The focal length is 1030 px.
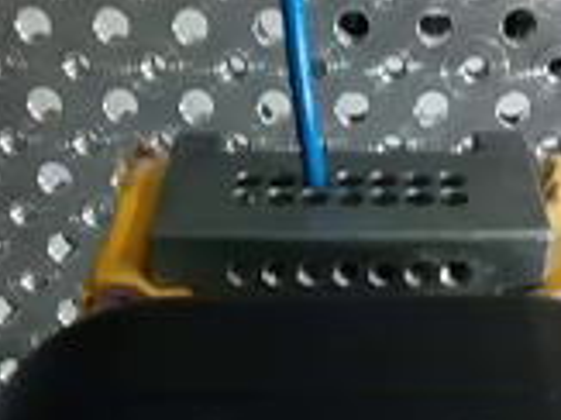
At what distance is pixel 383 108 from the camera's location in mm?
262

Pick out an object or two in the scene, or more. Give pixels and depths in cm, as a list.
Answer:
- connector [345,211]: 11.4 cm

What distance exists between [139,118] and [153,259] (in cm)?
16.1

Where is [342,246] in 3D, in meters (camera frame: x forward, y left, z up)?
(0.110, -0.007, -0.004)

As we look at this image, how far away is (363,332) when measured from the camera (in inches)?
3.21

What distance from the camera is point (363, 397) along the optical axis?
0.074 m

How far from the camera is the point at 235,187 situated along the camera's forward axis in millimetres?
119

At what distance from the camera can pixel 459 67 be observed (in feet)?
0.838

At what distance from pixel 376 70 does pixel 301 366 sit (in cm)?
18.8

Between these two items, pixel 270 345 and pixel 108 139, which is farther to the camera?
pixel 108 139

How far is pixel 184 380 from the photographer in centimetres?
7.7

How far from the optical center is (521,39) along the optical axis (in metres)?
0.252

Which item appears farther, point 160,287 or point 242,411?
point 160,287

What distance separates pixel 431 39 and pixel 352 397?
7.53 inches

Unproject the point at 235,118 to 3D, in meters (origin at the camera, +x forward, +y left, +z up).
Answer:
(0.268, 0.011, 0.023)

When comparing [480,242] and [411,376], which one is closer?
[411,376]

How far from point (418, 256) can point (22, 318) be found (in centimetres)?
20.8

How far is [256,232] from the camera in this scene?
4.38 inches
